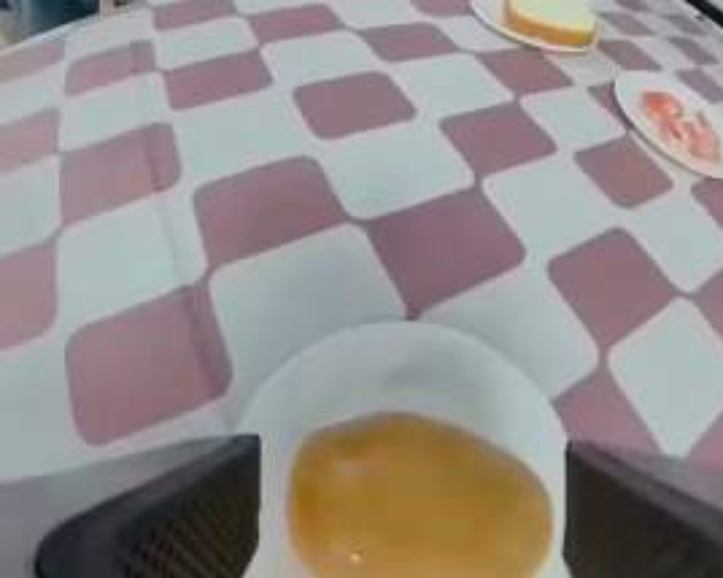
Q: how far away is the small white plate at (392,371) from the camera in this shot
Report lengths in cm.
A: About 19.6 cm.
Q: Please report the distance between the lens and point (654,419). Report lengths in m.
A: About 0.190 m.
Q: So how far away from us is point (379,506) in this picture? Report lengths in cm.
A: About 11.5 cm.
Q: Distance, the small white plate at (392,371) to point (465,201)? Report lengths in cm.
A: About 12.5 cm.
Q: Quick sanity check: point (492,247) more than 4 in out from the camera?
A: Yes.
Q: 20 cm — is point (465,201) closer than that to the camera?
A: No.
